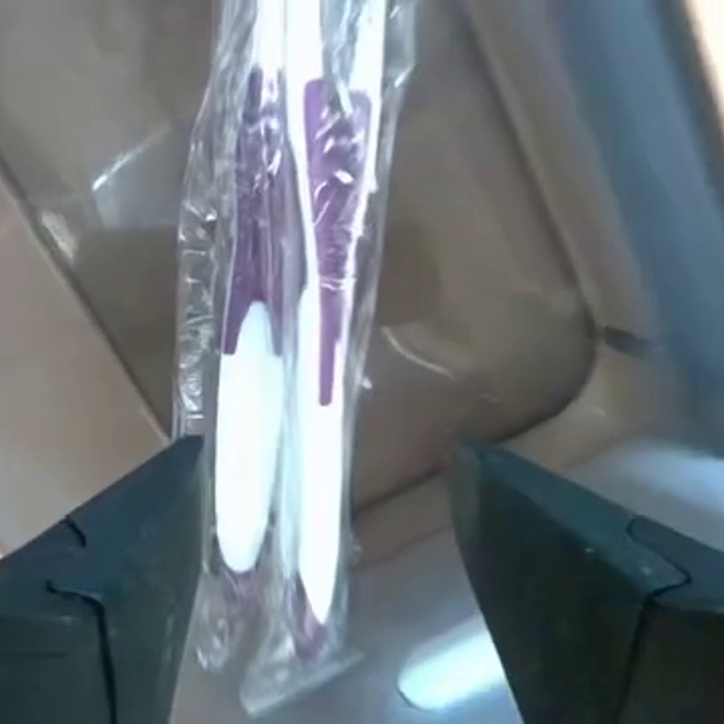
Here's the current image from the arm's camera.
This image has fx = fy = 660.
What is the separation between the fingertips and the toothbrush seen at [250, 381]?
Around 37 millimetres.
